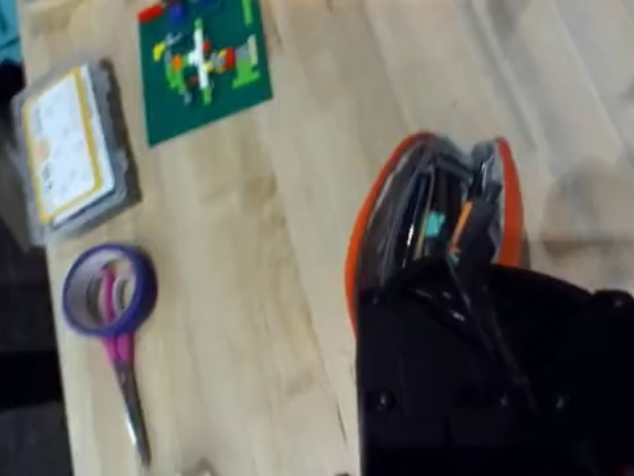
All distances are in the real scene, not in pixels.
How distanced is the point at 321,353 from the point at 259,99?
0.879 feet

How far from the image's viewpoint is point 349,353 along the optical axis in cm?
41.4

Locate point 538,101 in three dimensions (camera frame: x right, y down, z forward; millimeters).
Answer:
(183, -113, 387)

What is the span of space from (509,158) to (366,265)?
0.13 m

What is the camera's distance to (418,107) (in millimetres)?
432

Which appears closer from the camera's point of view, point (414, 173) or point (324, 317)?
point (414, 173)

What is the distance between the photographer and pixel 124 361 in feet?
1.67

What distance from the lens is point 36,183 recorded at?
582mm

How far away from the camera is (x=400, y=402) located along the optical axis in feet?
0.41

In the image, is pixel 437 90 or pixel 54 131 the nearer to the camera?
pixel 437 90

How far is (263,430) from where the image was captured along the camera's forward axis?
43.5 centimetres

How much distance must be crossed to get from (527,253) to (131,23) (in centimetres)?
55.0

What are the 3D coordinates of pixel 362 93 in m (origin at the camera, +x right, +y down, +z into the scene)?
(0.044, -0.138, 0.460)

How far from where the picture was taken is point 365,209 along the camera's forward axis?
333 mm

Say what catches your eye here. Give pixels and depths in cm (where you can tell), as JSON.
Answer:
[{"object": "bag", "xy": [379, 226], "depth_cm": 35.3}, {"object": "pens", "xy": [461, 221]}]

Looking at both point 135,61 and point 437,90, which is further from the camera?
point 135,61

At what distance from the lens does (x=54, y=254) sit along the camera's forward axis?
59.8 cm

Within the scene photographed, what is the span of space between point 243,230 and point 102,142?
0.648ft
